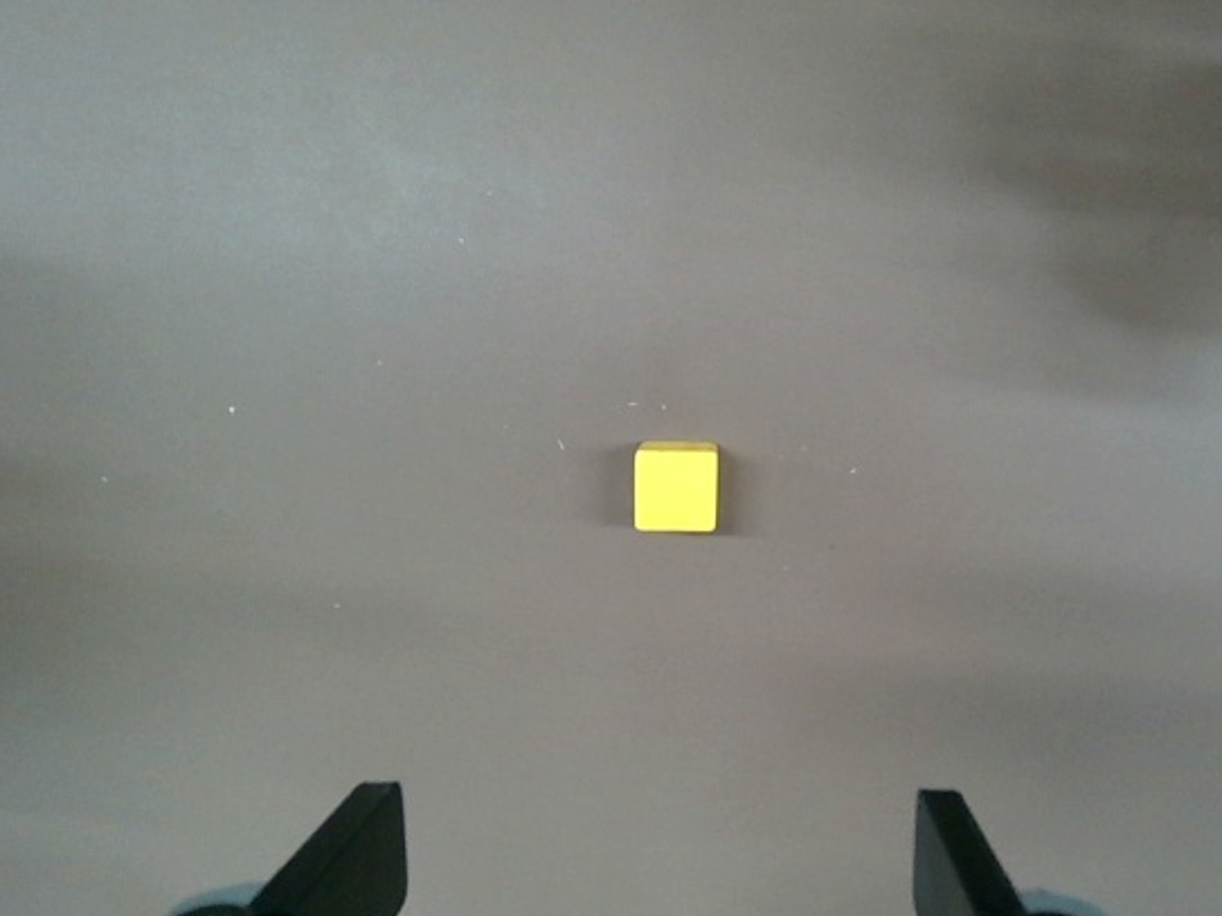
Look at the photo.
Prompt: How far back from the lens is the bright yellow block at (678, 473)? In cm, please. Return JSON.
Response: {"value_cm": 52.8}

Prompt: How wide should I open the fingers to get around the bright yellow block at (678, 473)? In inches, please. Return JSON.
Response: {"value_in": 1.9}

